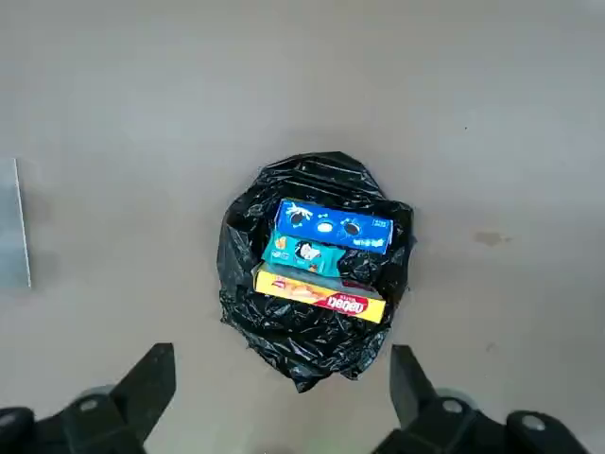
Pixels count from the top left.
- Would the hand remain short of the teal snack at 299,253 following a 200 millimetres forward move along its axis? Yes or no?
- Yes
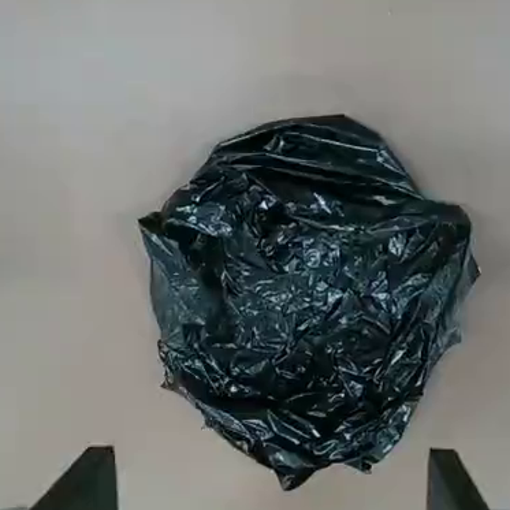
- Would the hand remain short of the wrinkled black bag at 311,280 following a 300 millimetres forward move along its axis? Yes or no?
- Yes
